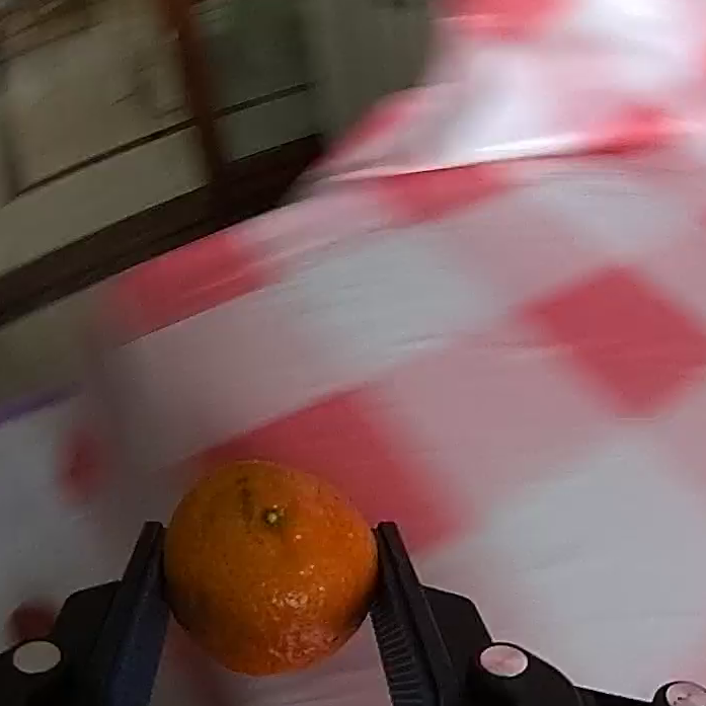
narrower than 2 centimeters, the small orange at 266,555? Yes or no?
No.
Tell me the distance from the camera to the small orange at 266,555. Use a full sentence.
Relative to the camera, the small orange at 266,555 sits at a depth of 9.8 centimeters.
